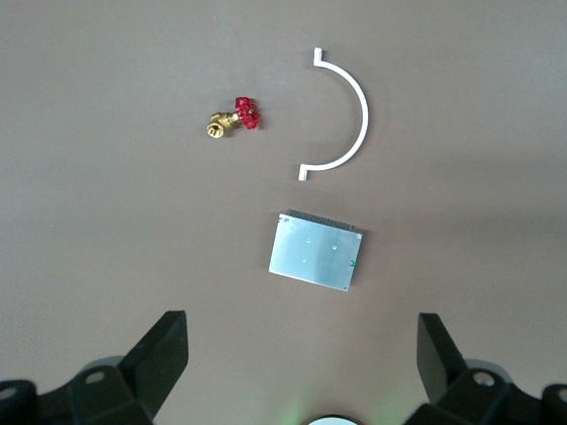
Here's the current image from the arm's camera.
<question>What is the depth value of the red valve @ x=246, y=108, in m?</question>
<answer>0.577 metres</answer>
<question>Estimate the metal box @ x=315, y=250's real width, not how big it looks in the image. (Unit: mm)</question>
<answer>129 millimetres</answer>
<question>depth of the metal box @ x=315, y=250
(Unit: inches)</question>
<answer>24.0 inches</answer>
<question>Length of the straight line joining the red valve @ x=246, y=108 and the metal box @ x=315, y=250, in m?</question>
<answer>0.239 metres</answer>
